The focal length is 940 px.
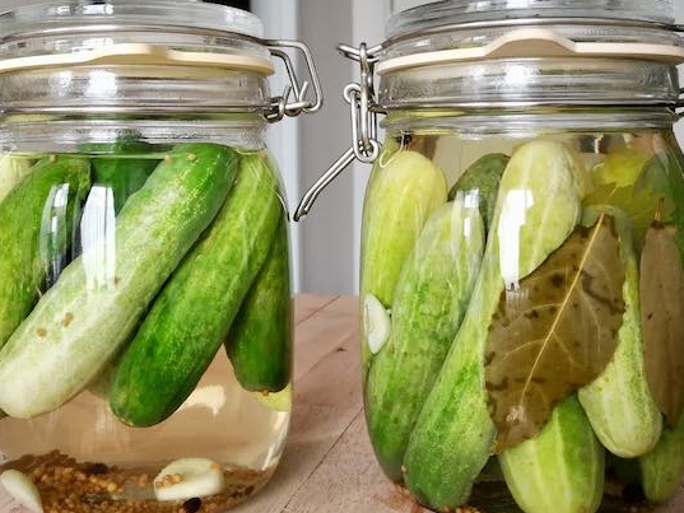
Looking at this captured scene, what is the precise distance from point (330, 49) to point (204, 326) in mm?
3073

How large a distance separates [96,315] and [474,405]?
19 cm

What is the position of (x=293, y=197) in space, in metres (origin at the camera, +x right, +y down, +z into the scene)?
(-0.17, -0.21, 3.30)

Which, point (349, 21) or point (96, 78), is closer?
point (96, 78)

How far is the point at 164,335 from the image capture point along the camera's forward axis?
1.51 feet

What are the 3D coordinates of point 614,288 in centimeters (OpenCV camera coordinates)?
(12, 1, 43)

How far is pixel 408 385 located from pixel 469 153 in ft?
0.39

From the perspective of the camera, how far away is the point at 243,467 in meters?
0.51

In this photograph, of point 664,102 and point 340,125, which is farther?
point 340,125

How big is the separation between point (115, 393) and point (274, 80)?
8.40 feet

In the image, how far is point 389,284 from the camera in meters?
0.48

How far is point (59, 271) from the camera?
0.46 metres

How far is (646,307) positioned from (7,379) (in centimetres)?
31

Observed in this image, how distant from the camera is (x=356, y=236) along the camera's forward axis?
12.5 feet

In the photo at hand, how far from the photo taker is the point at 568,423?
0.44 m

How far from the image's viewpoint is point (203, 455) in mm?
495

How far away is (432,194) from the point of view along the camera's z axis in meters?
0.47

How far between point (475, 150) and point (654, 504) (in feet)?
0.67

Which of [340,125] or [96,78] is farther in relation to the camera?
[340,125]

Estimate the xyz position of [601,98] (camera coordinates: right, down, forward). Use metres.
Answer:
(0.12, -0.08, 0.46)

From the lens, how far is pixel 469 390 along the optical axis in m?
0.45
